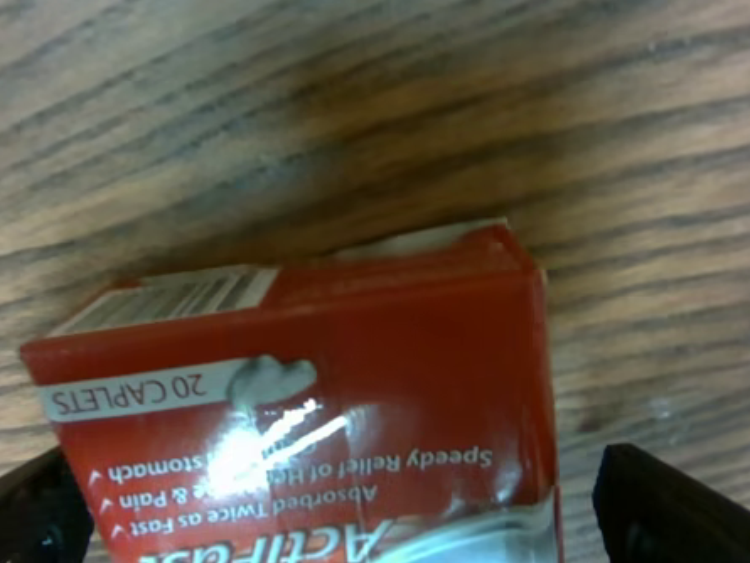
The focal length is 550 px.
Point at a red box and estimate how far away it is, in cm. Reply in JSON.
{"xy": [300, 408], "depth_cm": 7.4}
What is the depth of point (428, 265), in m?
0.08
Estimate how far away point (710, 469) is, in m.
0.11
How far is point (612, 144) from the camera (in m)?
0.09
